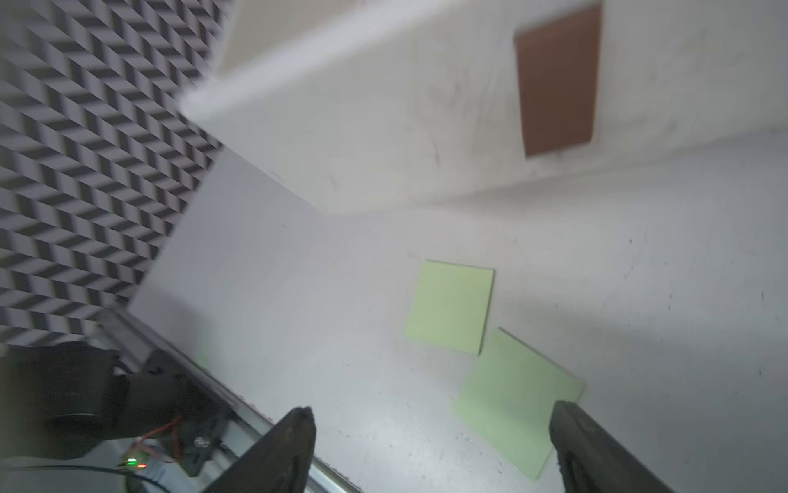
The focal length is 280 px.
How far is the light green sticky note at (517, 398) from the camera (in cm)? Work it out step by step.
Actual size ~ 7.7 cm
Edges: (489, 442), (544, 358)
Apparent size = sqrt((544 - 489)**2 + (442 - 358)**2) = 100 px
Distance from the camera = focal length * actual size / apparent size = 280 * 7.7 / 100 = 21.6 cm
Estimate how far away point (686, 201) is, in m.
0.23
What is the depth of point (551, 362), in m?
0.23
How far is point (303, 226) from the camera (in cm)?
39.2
